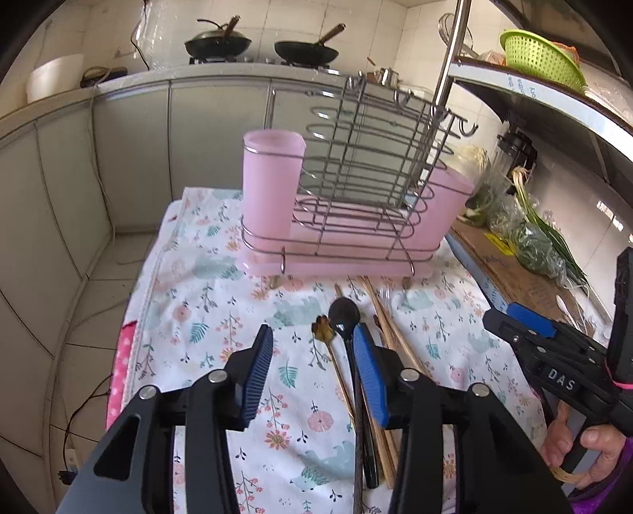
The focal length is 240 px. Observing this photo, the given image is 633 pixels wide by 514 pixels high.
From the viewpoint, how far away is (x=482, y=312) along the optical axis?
12.52 inches

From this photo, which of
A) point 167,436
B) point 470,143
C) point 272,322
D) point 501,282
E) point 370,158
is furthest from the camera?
point 370,158

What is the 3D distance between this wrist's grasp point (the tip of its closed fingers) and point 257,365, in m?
0.048

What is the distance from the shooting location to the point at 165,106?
2.105ft

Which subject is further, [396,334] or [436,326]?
[436,326]

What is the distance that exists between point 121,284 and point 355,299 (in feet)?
3.180

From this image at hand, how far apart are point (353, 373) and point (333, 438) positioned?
68mm

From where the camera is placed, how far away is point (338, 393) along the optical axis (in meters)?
0.212

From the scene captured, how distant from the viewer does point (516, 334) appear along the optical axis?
0.439ft

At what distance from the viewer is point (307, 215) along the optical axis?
0.343 meters

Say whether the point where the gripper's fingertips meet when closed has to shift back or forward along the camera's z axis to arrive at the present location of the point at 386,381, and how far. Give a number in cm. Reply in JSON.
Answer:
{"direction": "back", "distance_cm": 5.6}

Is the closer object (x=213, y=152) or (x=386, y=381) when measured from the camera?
(x=386, y=381)

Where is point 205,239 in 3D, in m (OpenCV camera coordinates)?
(-0.159, -0.045, 0.327)

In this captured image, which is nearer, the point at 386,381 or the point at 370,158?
the point at 386,381

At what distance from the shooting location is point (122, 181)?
0.781m

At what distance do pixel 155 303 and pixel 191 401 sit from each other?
0.219 metres

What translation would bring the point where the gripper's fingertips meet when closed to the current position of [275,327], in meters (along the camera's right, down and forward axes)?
(-0.041, 0.027, 0.123)

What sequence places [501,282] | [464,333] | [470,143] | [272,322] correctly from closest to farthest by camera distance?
[272,322], [464,333], [501,282], [470,143]

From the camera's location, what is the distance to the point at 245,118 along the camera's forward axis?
780 mm

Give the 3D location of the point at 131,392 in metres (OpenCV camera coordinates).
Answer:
(-0.169, 0.113, 0.156)

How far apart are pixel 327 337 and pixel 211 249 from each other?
194 millimetres

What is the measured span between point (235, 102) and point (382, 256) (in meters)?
0.832

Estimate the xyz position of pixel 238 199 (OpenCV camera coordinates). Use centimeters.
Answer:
(-13.0, -12.0, 39.0)

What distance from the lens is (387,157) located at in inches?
40.25

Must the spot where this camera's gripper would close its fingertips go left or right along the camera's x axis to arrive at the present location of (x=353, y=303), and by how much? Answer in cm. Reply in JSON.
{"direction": "right", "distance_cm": 4.5}

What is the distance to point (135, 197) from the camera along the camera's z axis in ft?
2.804

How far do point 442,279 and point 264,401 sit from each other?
327 mm
